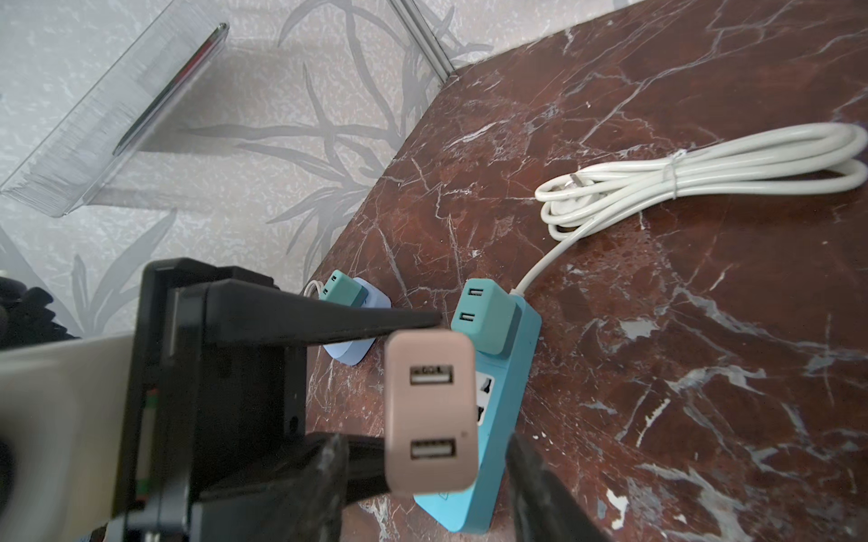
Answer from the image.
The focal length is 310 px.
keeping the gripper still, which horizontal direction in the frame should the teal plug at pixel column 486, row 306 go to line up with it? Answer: left
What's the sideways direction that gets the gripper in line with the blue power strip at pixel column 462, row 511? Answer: right
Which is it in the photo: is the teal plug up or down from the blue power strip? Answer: up
